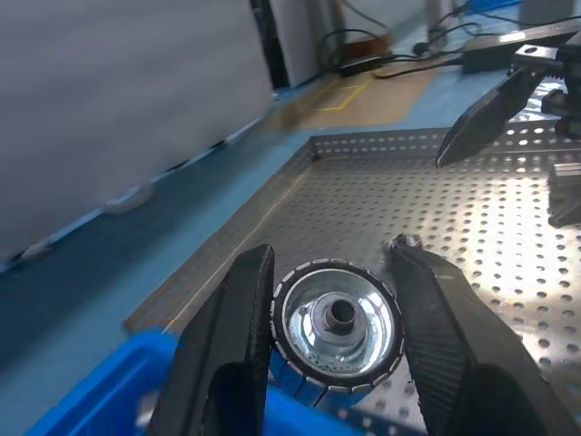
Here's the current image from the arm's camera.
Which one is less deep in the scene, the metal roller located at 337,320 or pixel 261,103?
The metal roller located at 337,320
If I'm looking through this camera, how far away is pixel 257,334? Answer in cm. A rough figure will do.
7 centimeters
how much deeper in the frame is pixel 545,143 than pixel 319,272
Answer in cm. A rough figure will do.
33 centimeters
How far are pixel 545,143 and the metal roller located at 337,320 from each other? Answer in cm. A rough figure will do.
47 centimeters
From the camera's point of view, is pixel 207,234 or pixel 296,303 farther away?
Pixel 207,234
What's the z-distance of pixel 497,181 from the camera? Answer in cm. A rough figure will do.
40 centimeters
